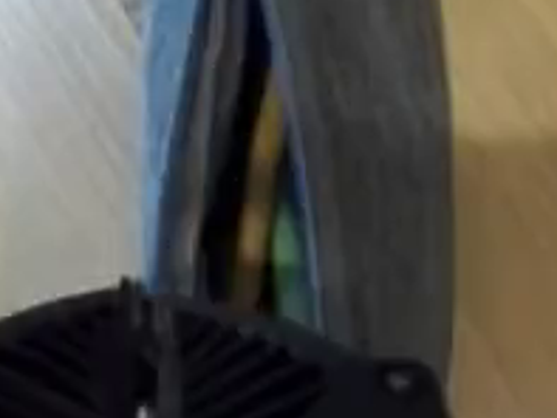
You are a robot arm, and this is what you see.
For this image, determine the depth of the bag seen at (354, 63). In cm, please. Roughly is fine. Tell me briefly. -> Somewhere near 26 cm.
Give me the range from the camera to the point at (55, 289). In cm, please. Roughly is fine. Tell me briefly. -> Depth: 34 cm.
Which object lies further away from the lens, the point at (286, 86) or the point at (111, 199)? Answer in a sentence. -> The point at (111, 199), it's more distant.
Determine the distance from the bag seen at (354, 63) to the point at (286, 86). In cm, please. Roughly is fine. Answer in a sentence. -> I get 2 cm.
Taking depth into account, what's the distance between the point at (422, 142) and the point at (258, 29) (cm)? Roughly is fine. Tell me briefly. -> roughly 5 cm
How far does the point at (422, 142) lie from the point of view of this shot (cm)? Roughly is fine. Tell me briefly. -> Roughly 27 cm.
Measure the point at (55, 289) to the point at (448, 233), straight line. In cm, please. Roughly is fine. Tell me briefly. -> Close to 14 cm.
Find the depth of the point at (476, 297). In cm, please. Roughly is fine. Answer in a sentence. -> I'd estimate 33 cm.
